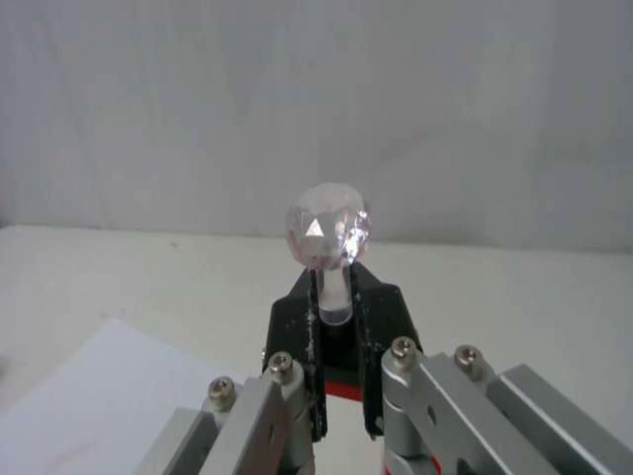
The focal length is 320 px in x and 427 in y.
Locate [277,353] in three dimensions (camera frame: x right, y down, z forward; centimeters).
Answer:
(-1.1, 2.4, 9.1)

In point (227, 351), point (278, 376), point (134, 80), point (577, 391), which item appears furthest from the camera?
point (134, 80)

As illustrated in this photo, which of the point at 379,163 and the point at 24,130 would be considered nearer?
the point at 379,163

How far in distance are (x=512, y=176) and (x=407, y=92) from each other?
134 millimetres

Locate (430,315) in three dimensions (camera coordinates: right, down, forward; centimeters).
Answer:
(11.2, 5.6, 31.6)

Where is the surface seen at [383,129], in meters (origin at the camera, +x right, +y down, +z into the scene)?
(0.076, -0.095, 0.369)

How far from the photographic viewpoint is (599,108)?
0.302 metres

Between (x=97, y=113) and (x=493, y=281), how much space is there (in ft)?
1.845

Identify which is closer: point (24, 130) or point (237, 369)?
point (237, 369)

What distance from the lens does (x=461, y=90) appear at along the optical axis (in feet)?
1.087

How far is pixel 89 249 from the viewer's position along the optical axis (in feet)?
1.705

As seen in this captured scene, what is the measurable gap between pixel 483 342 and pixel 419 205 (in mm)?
149

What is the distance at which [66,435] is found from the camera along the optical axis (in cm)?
27.2

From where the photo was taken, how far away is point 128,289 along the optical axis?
0.424m

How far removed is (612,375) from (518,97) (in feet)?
0.661

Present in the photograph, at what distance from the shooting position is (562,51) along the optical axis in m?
0.292

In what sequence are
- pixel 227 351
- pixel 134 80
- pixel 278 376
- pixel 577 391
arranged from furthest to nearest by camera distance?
1. pixel 134 80
2. pixel 227 351
3. pixel 577 391
4. pixel 278 376

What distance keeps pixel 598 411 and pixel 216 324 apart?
337mm

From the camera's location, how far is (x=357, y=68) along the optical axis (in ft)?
1.155

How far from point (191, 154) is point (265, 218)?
0.125 meters

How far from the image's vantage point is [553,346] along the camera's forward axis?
0.883 ft

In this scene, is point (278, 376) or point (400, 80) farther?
point (400, 80)

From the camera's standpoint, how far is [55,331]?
14.95 inches
